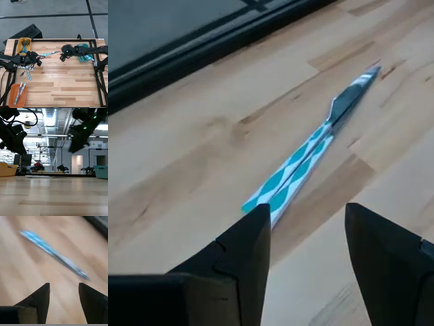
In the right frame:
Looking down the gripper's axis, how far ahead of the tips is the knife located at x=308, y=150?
15.5 centimeters.

